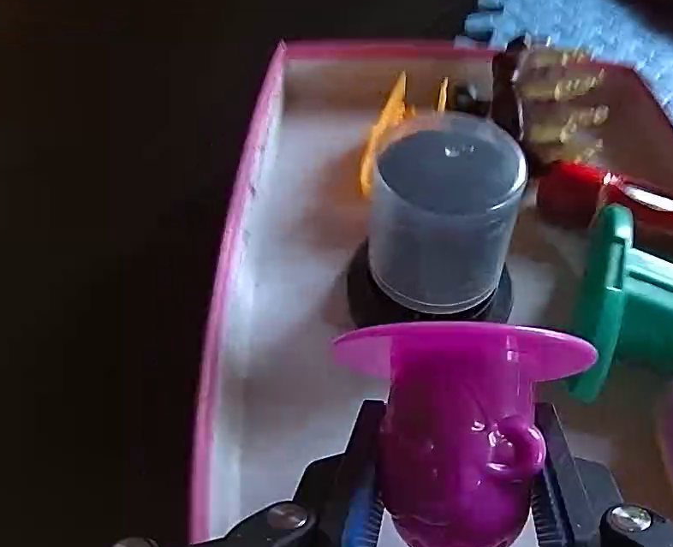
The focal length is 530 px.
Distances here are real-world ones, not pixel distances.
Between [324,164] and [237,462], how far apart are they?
0.132 metres

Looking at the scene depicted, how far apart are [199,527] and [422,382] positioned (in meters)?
0.068

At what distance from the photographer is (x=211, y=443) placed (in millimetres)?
133

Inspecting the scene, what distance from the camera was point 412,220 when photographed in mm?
135

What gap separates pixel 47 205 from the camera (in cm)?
25.4

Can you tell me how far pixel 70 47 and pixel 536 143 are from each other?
0.386 meters

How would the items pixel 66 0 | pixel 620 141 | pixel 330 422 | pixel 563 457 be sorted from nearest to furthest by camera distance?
pixel 563 457
pixel 330 422
pixel 620 141
pixel 66 0

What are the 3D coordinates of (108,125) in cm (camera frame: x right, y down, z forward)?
(-14.3, -8.8, 29.1)

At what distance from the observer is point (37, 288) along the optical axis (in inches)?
8.63

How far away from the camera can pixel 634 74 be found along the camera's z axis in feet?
0.744

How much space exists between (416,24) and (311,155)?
0.544 ft

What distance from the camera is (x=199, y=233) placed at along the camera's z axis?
22.8cm

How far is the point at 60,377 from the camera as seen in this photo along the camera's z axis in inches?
7.49

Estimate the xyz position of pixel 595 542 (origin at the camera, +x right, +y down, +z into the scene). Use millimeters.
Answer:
(38, 42, 67)

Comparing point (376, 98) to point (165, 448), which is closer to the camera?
point (165, 448)

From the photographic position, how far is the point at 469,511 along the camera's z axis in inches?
3.44

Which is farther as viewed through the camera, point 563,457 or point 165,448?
point 165,448

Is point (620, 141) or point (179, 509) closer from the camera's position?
point (179, 509)

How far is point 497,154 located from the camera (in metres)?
0.138

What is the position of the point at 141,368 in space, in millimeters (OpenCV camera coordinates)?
(-76, 35, 190)

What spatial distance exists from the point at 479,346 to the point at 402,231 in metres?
0.057

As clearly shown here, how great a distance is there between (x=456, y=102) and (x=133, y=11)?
0.335m

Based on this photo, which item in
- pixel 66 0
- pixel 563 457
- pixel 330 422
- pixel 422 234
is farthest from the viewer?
pixel 66 0
